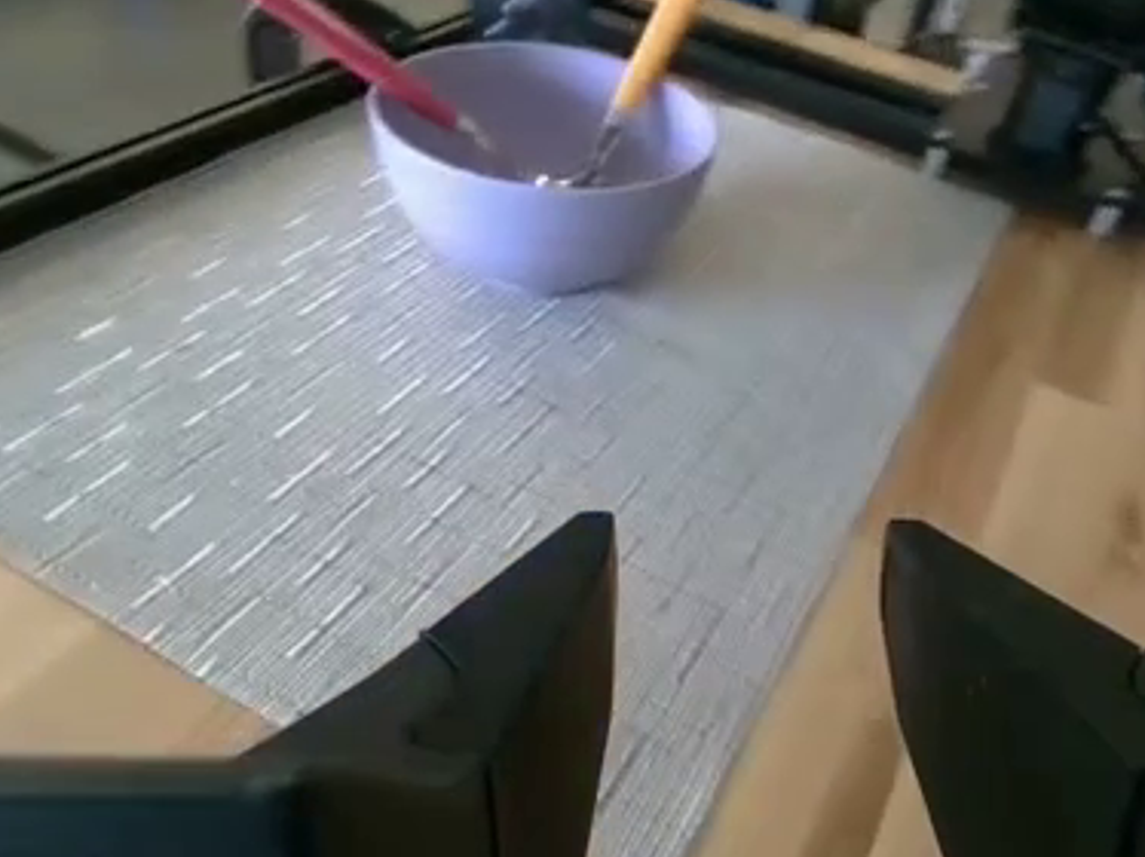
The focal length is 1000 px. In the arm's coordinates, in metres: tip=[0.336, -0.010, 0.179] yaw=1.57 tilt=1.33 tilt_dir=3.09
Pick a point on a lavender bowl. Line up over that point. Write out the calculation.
Lavender bowl: at (540, 154)
Going straight down, the gripper lands: below the image
Error right in the image ≈ -0.058 m
Error up in the image ≈ 0.401 m
Image right, in the arm's axes = (cos(yaw), sin(yaw)) = (cos(1.57), sin(1.57)) = (0.001, 1.000)
Image up, in the arm's axes = (-sin(yaw), cos(yaw)) = (-1.000, 0.001)
Move = error right × image right + error up × image up = -0.058 × (0.001, 1.000) + 0.401 × (-1.000, 0.001) = (-0.401, -0.058) m
Target = tip + move = (0.336, -0.010) + (-0.401, -0.058) = (-0.065, -0.068) m
Distance to move = √((-0.401)² + (-0.058)²) = 0.405 m
Already lined up (within 0.02 m)? 0.405 ≥ 0.02, so no
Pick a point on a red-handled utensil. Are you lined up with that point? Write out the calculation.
Red-handled utensil: at (344, 41)
Going straight down, the gripper lands: below the image
Error right in the image ≈ -0.138 m
Error up in the image ≈ 0.337 m
Image right, in the arm's axes = (cos(yaw), sin(yaw)) = (cos(1.57), sin(1.57)) = (0.001, 1.000)
Image up, in the arm's axes = (-sin(yaw), cos(yaw)) = (-1.000, 0.001)
Move = error right × image right + error up × image up = -0.138 × (0.001, 1.000) + 0.337 × (-1.000, 0.001) = (-0.337, -0.138) m
Target = tip + move = (0.336, -0.010) + (-0.337, -0.138) = (-0.001, -0.148) m
Distance to move = √((-0.337)² + (-0.138)²) = 0.364 m
Lined up (within 0.02 m)? 0.364 ≥ 0.02, so no
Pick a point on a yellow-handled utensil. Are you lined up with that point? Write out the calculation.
Yellow-handled utensil: at (653, 41)
Going straight down, the gripper lands: below the image
Error right in the image ≈ -0.012 m
Error up in the image ≈ 0.407 m
Image right, in the arm's axes = (cos(yaw), sin(yaw)) = (cos(1.57), sin(1.57)) = (0.001, 1.000)
Image up, in the arm's axes = (-sin(yaw), cos(yaw)) = (-1.000, 0.001)
Move = error right × image right + error up × image up = -0.012 × (0.001, 1.000) + 0.407 × (-1.000, 0.001) = (-0.407, -0.012) m
Target = tip + move = (0.336, -0.010) + (-0.407, -0.012) = (-0.071, -0.022) m
Distance to move = √((-0.407)² + (-0.012)²) = 0.407 m
Lined up (within 0.02 m)? 0.407 ≥ 0.02, so no
